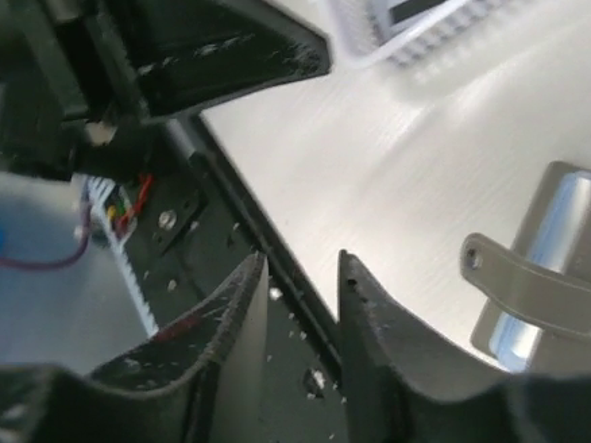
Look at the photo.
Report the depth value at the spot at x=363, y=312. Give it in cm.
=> Approx. 10.1 centimeters
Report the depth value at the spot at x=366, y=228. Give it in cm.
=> Approx. 32.7 centimeters
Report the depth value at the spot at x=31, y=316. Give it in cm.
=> Approx. 56.7 centimeters
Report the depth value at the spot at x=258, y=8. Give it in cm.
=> Approx. 20.1 centimeters
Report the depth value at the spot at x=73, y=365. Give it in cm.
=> Approx. 50.6 centimeters
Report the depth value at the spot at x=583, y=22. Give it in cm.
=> Approx. 25.7 centimeters
